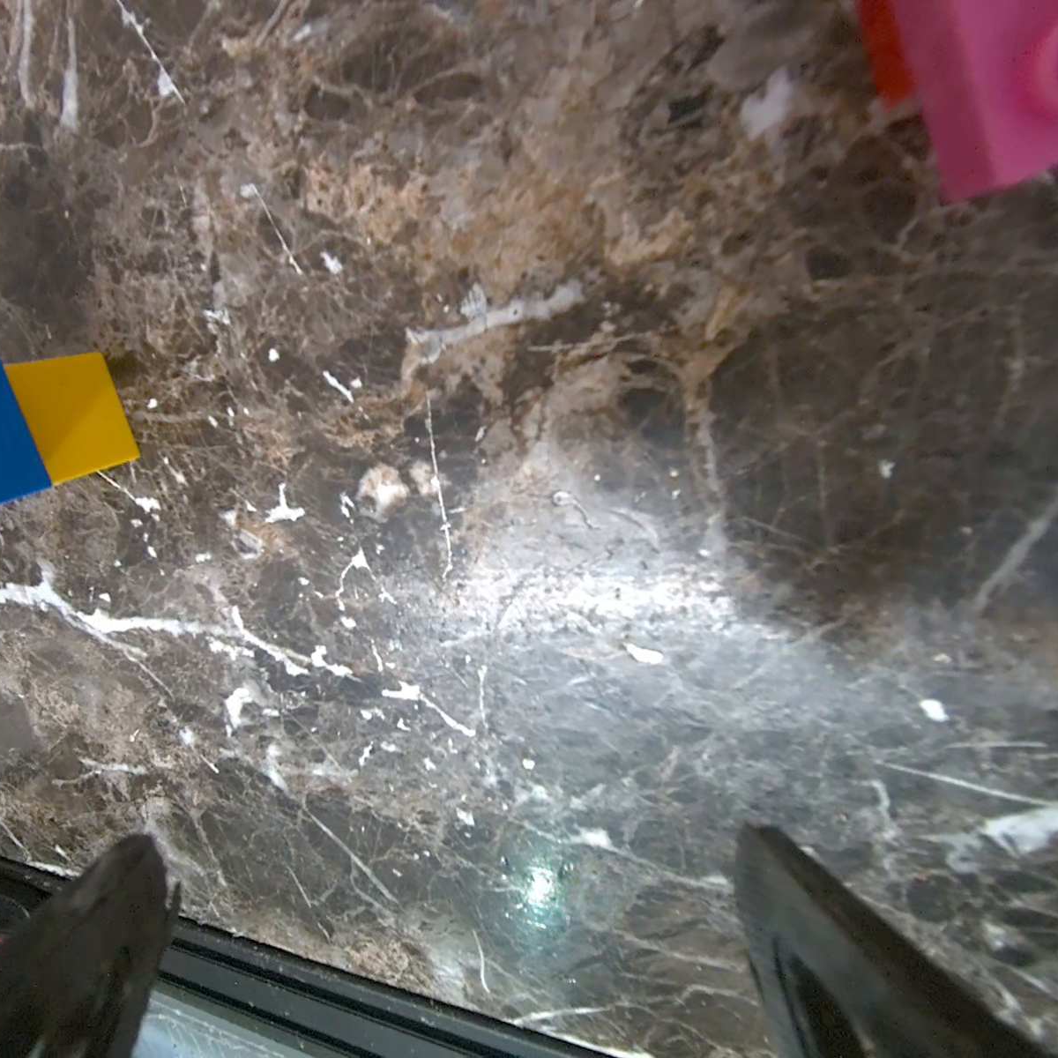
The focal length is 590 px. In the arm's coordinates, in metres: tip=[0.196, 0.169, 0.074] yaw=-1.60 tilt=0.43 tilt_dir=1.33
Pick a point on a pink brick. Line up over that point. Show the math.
Pink brick: pixel (1044, 78)
Spot straight below the gripper: (563, 644)
Offset right in the picture ~ 0.052 m
Offset up in the picture ~ 0.100 m
Picture right, in the arm's axes = (cos(yaw), sin(yaw)) = (cos(-1.60), sin(-1.60)) = (-0.029, -1.000)
Picture up, in the arm's axes = (-sin(yaw), cos(yaw)) = (1.000, -0.029)
Move = offset right * picture right + offset up * picture up = 0.052 * (-0.029, -1.000) + 0.100 * (1.000, -0.029) = (0.098, -0.055) m
Target = tip + move = (0.196, 0.169) + (0.098, -0.055) = (0.294, 0.114) m
Length of the move = sqrt(0.098**2 + (-0.055)**2) = 0.112 m
Lined up to begin with (within 0.02 m)? 0.112 >= 0.02, so no
